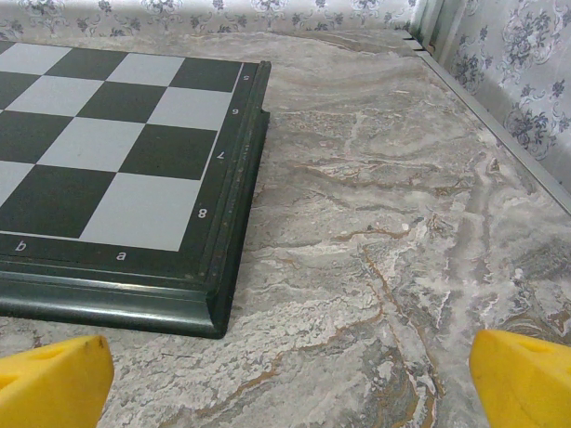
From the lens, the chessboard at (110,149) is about 7.2 inches away.
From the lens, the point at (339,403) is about 5.8 inches away.
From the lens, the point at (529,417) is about 2.9 inches away.
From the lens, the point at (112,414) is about 5.5 inches away.
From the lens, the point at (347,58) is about 13.9 inches away.
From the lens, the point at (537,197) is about 9.2 inches away.
